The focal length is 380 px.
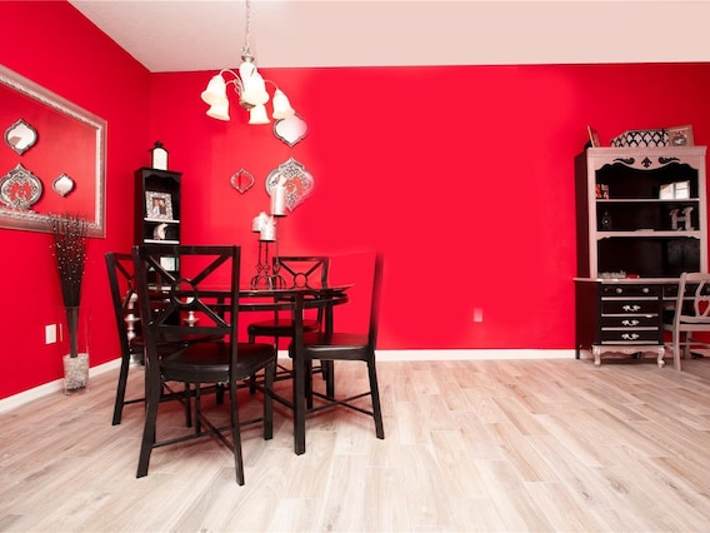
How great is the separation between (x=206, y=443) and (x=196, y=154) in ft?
9.82

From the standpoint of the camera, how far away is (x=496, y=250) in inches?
146

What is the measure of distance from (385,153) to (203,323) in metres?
2.55

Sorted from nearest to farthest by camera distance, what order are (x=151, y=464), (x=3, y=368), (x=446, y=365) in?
1. (x=151, y=464)
2. (x=3, y=368)
3. (x=446, y=365)

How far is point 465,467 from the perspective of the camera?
164cm

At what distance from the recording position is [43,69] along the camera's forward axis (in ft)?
9.04

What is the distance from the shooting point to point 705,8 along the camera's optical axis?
2.95 metres

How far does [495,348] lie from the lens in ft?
12.0

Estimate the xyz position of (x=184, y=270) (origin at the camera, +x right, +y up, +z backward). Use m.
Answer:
(-1.75, -0.04, -3.94)

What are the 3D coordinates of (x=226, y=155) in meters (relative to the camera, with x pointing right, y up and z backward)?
(-1.31, 1.13, -3.90)

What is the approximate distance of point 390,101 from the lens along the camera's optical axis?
379cm

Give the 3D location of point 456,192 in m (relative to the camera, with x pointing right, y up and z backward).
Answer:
(1.02, 0.75, -3.73)

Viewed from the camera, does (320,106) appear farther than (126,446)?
Yes

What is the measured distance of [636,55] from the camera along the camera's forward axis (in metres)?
3.58

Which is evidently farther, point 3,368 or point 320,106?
point 320,106

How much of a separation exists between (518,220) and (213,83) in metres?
2.95

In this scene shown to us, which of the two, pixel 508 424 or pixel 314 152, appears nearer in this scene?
pixel 508 424

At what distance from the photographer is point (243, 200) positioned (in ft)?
12.7

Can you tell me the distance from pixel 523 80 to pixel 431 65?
93 cm

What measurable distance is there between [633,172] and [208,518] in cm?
444

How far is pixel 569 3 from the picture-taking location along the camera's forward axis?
115 inches

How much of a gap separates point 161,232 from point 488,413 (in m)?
3.16

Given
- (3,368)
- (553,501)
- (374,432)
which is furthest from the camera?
(3,368)
